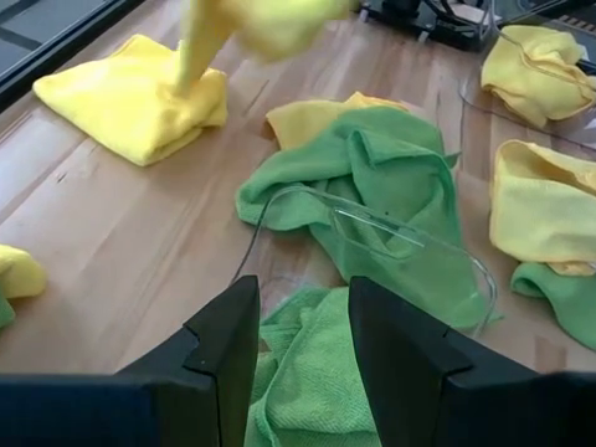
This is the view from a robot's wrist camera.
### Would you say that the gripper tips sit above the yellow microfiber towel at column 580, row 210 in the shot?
No.

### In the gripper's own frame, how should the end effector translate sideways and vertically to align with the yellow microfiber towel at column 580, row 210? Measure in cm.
Go 28.6 centimeters to the right and 6.1 centimeters down.

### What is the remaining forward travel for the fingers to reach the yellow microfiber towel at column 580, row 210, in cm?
27.1 centimeters more.

